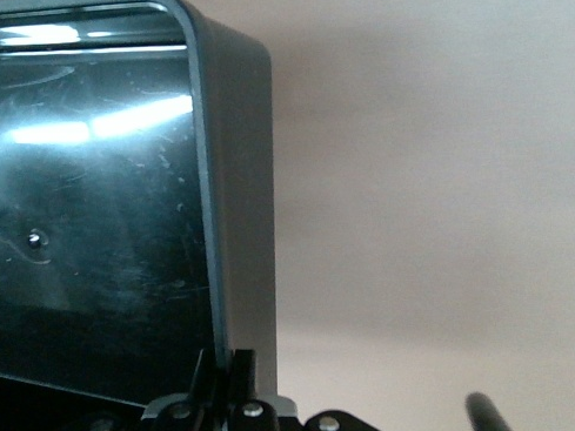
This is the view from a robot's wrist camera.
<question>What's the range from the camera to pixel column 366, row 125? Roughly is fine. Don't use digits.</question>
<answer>Twelve inches</answer>
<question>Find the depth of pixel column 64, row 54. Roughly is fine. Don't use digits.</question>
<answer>Eight inches</answer>
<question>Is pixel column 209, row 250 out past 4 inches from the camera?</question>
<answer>Yes</answer>
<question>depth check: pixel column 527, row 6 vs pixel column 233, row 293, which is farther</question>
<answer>Pixel column 527, row 6</answer>
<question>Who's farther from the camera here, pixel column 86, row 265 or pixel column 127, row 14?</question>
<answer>Pixel column 86, row 265</answer>
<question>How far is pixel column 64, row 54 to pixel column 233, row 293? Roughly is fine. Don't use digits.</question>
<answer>Six inches</answer>
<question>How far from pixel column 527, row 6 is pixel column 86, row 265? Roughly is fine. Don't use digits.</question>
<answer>Eleven inches</answer>
